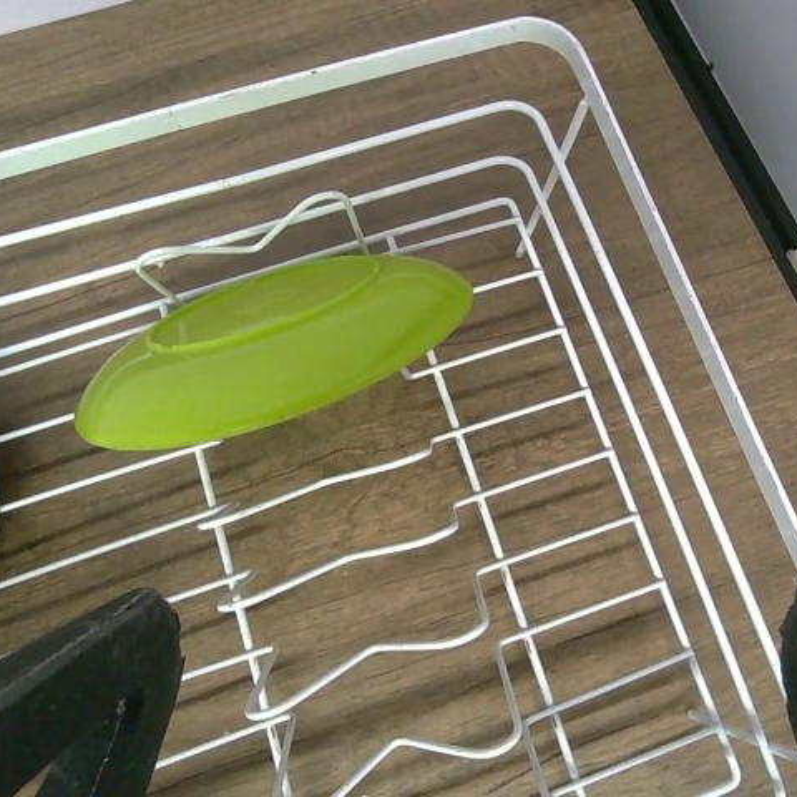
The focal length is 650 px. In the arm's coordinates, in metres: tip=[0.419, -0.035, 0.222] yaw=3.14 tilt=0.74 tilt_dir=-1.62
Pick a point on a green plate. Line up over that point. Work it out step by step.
Green plate: at (276, 349)
Where the gripper would land: (460, 610)
Error right in the image ≈ -0.058 m
Error up in the image ≈ 0.078 m
Image right, in the arm's axes = (cos(yaw), sin(yaw)) = (cos(3.14), sin(3.14)) = (-1.000, 0.002)
Image up, in the arm's axes = (-sin(yaw), cos(yaw)) = (-0.002, -1.000)
Move = error right × image right + error up × image up = -0.058 × (-1.000, 0.002) + 0.078 × (-0.002, -1.000) = (0.058, -0.078) m
New position = tip + move = (0.419, -0.035) + (0.058, -0.078) = (0.477, -0.113) m
Length of the move = √(0.058² + (-0.078)²) = 0.097 m
Lined up already (within 0.02 m)? 0.097 ≥ 0.02, so no
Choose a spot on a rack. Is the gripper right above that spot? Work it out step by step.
Rack: at (276, 92)
Where the gripper would land: (460, 610)
Error right in the image ≈ -0.067 m
Error up in the image ≈ 0.173 m
Image right, in the arm's axes = (cos(yaw), sin(yaw)) = (cos(3.14), sin(3.14)) = (-1.000, 0.002)
Image up, in the arm's axes = (-sin(yaw), cos(yaw)) = (-0.002, -1.000)
Move = error right × image right + error up × image up = -0.067 × (-1.000, 0.002) + 0.173 × (-0.002, -1.000) = (0.067, -0.173) m
New position = tip + move = (0.419, -0.035) + (0.067, -0.173) = (0.486, -0.208) m
Length of the move = √(0.067² + (-0.173)²) = 0.186 m
Lined up (within 0.02 m)? 0.186 ≥ 0.02, so no
